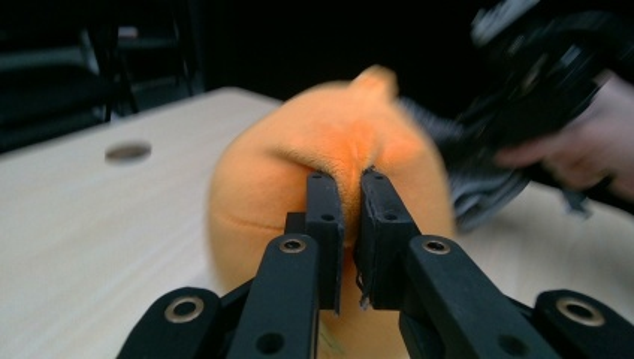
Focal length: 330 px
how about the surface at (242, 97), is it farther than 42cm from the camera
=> Yep
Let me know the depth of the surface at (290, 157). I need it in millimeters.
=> Close to 105mm.
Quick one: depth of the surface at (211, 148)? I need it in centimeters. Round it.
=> About 40cm.
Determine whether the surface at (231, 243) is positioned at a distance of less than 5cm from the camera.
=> Nope
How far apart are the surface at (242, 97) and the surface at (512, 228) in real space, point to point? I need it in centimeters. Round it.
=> Around 44cm.
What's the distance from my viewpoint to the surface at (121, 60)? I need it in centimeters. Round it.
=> I'd estimate 139cm.
